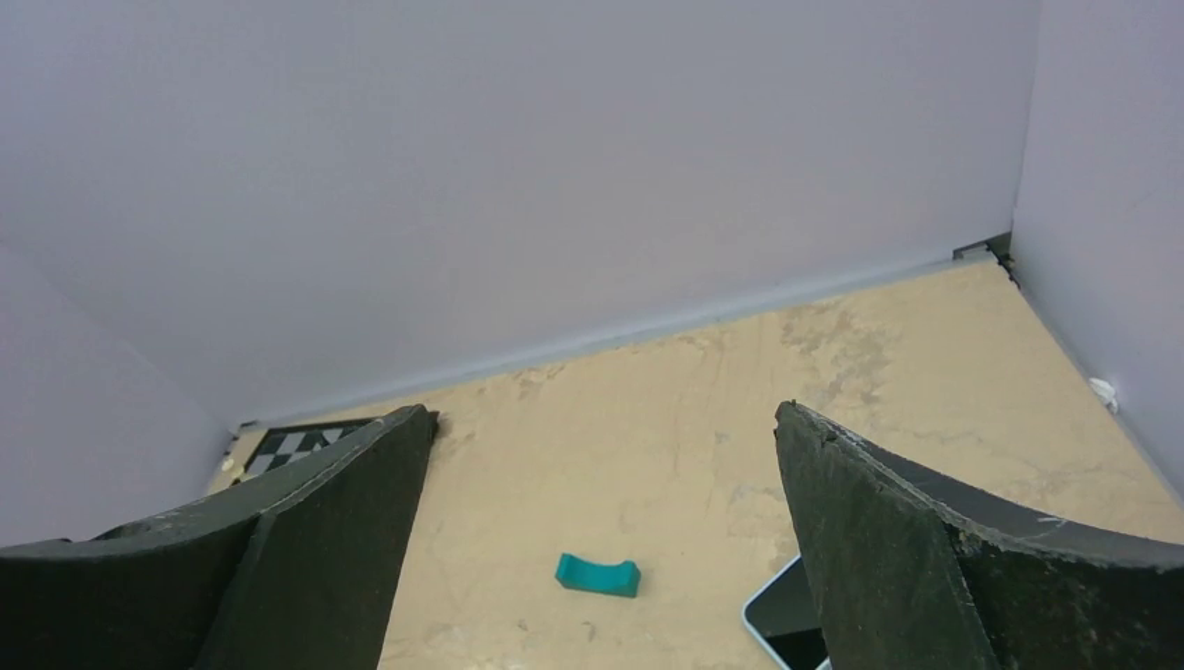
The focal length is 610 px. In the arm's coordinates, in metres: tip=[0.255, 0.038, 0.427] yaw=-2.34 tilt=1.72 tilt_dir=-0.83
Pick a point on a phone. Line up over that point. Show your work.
Phone: at (778, 613)
Going straight down, the gripper lands: below the picture
Offset right in the picture ~ 0.010 m
Offset up in the picture ~ 0.154 m
Picture right, in the arm's axes = (cos(yaw), sin(yaw)) = (cos(-2.34), sin(-2.34)) = (-0.696, -0.718)
Picture up, in the arm's axes = (-sin(yaw), cos(yaw)) = (0.718, -0.696)
Move = offset right * picture right + offset up * picture up = 0.010 * (-0.696, -0.718) + 0.154 * (0.718, -0.696) = (0.104, -0.114) m
New position = tip + move = (0.255, 0.038) + (0.104, -0.114) = (0.359, -0.076) m
Distance to move = sqrt(0.104**2 + (-0.114)**2) = 0.154 m
Already lined up (within 0.02 m)? 0.154 >= 0.02, so no
